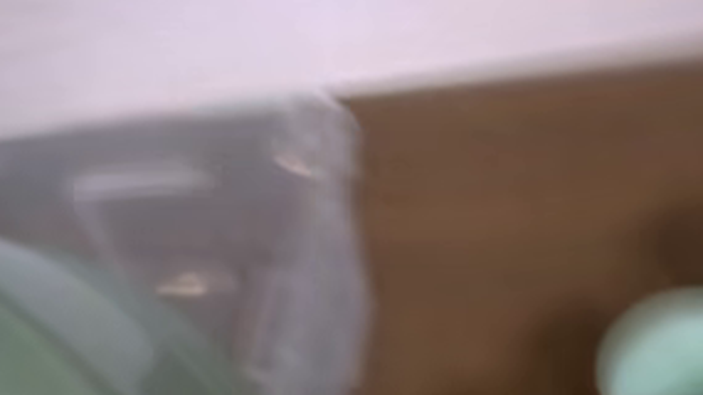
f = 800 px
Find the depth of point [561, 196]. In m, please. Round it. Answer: 0.51 m.
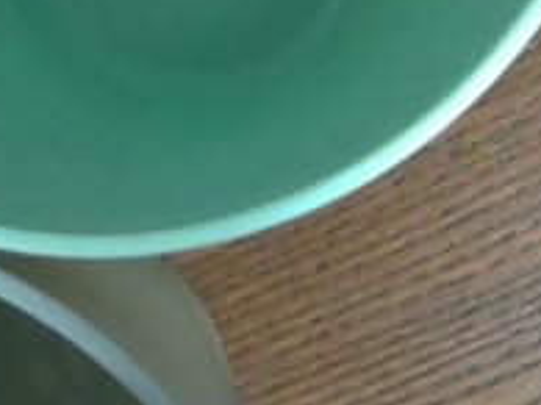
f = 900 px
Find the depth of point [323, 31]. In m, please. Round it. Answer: 0.14 m.
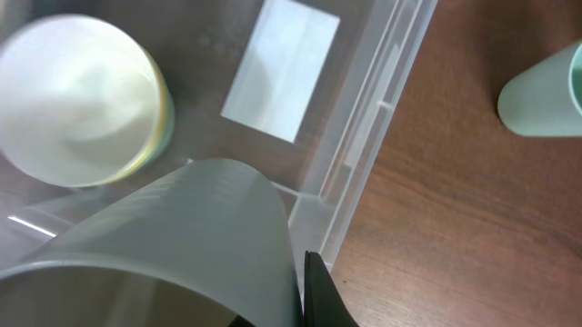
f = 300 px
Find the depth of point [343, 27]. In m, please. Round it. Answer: 0.28 m.
